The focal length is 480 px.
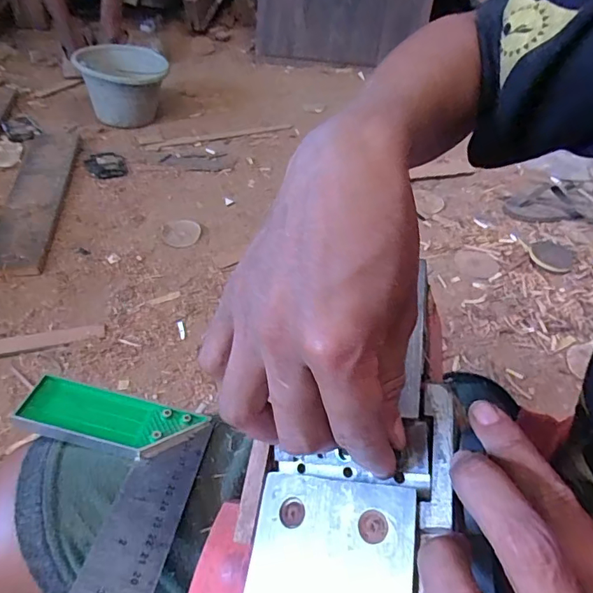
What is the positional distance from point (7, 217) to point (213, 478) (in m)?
0.962

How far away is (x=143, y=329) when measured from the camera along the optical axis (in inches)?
33.06

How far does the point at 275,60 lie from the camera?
1.990 m

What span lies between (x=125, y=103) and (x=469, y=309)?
1.079 metres

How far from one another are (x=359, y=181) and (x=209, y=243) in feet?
2.902

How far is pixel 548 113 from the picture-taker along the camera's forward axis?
0.295 meters

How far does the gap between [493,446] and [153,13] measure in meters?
2.434

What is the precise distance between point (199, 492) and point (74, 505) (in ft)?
0.238

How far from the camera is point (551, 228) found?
4.045 ft

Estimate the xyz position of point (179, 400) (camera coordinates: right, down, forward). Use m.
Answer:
(-0.185, 0.164, 0.749)

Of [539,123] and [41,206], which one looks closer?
[539,123]

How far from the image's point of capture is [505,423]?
207mm

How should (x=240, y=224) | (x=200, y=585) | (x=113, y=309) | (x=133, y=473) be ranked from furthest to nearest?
(x=240, y=224) → (x=113, y=309) → (x=133, y=473) → (x=200, y=585)

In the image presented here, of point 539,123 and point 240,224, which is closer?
point 539,123

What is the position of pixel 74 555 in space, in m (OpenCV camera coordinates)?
(-0.126, 0.147, 0.270)

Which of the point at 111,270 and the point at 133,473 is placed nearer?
the point at 133,473

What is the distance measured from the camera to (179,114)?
4.984 ft

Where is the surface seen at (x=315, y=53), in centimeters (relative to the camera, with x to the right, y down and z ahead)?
(8.0, -103.5, 199.5)

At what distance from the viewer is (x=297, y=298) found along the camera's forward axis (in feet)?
0.575

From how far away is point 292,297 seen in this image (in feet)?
0.582

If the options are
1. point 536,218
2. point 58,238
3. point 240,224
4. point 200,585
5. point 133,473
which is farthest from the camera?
point 536,218

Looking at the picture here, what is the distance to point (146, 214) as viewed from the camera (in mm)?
1086

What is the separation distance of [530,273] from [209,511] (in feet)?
3.203
